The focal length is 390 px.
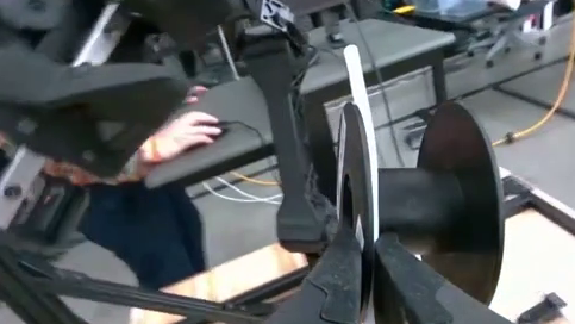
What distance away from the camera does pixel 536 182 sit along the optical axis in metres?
1.807

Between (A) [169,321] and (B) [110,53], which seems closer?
(B) [110,53]

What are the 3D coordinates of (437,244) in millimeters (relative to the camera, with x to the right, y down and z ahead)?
(51, 28, 124)

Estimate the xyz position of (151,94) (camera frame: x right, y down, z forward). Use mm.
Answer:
(-47, -23, 141)

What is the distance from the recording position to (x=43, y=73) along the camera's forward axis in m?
0.153

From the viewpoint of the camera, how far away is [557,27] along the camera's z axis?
352.8cm

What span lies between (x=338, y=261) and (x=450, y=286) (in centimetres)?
2.4

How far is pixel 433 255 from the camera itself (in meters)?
0.131

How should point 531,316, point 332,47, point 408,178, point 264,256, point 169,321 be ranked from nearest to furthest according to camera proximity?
point 408,178 → point 531,316 → point 169,321 → point 264,256 → point 332,47

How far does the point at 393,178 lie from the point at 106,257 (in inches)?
103.43

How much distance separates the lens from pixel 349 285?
70mm

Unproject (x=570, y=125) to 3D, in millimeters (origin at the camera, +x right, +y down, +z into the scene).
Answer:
(1689, -221, 2127)

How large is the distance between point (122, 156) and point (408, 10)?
258.5cm

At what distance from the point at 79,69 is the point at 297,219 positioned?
0.407 m

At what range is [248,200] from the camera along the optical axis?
2.483m

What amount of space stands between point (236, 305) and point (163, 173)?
409 millimetres

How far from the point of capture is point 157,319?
682mm

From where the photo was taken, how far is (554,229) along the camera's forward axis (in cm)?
56.5

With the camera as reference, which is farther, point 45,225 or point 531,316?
point 531,316

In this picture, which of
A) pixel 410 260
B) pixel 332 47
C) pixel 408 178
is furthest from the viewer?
pixel 332 47

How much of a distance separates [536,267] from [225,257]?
5.620ft

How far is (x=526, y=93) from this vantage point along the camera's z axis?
2.641 m

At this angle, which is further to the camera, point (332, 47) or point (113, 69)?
point (332, 47)
